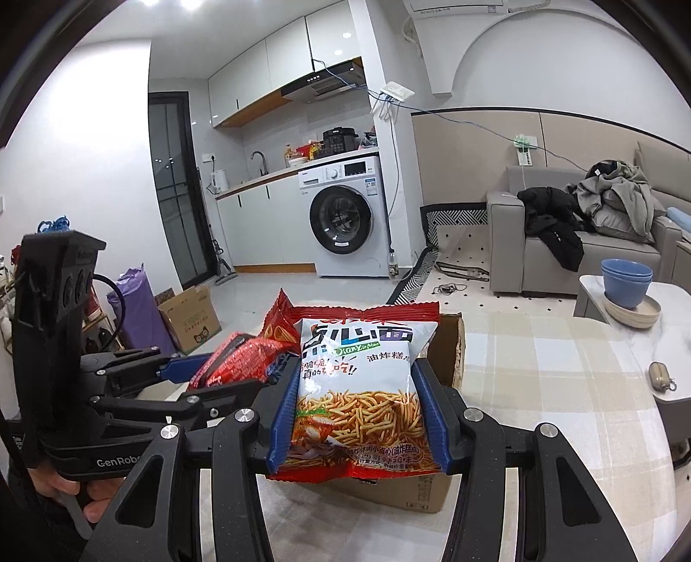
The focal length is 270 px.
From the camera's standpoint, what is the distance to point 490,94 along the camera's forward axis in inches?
58.87

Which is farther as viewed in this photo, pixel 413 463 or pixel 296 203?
pixel 296 203

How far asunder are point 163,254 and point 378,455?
77.37 inches

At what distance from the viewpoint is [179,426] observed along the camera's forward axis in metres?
0.063

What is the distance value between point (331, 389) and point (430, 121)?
2.408 m

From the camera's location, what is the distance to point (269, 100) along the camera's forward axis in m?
1.954

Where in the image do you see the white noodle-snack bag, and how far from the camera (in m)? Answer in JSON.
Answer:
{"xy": [358, 389], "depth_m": 0.092}

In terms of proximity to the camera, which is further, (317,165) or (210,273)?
(210,273)

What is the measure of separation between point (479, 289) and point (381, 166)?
105.2 cm

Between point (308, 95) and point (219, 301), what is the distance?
2.104 meters

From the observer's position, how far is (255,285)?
2359 mm

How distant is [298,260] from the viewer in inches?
92.98

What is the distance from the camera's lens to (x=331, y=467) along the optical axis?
0.091 m

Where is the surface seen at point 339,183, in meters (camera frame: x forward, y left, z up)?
(1.762, 0.132, 0.831)

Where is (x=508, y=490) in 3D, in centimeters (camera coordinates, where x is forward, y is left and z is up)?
(15.9, -13.2, -16.6)

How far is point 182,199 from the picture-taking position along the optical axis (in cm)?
211.3

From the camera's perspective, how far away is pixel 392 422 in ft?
0.288

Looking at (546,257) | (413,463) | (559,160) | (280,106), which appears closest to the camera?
(413,463)
